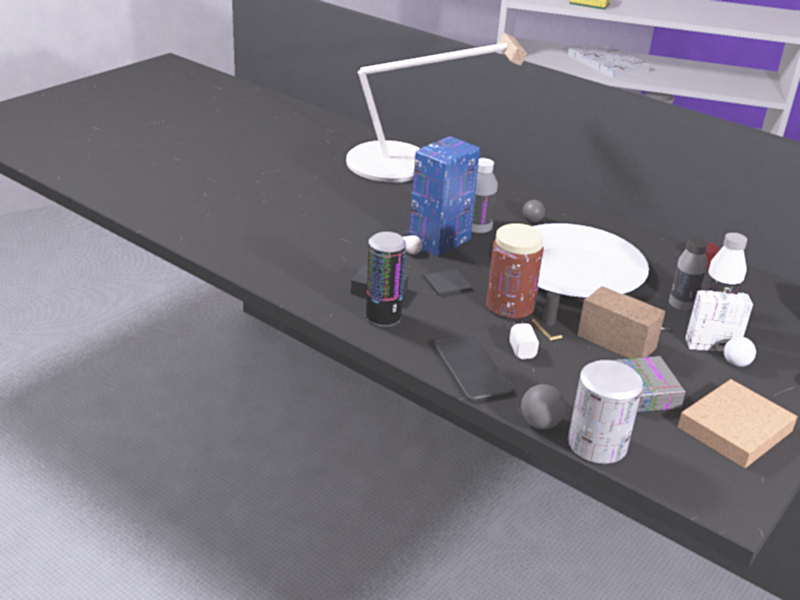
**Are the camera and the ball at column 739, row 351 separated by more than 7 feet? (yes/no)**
no

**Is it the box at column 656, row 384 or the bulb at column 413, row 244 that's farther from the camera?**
bulb

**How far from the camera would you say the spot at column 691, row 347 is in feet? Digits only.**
4.7

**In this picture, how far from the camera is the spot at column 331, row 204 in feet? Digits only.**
5.7

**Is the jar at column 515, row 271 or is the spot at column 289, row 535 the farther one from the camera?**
spot at column 289, row 535

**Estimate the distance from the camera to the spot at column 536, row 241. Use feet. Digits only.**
4.6

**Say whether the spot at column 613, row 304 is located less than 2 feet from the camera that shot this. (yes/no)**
no

